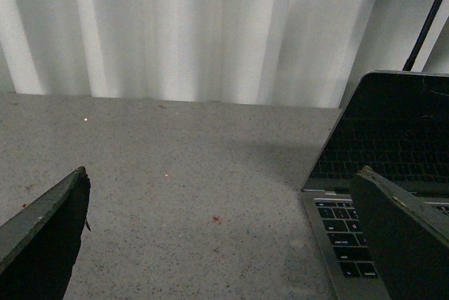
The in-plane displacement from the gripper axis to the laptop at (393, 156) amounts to 23.2 centimetres to the right and 16.6 centimetres down.
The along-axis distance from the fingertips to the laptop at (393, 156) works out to 22.3 centimetres.
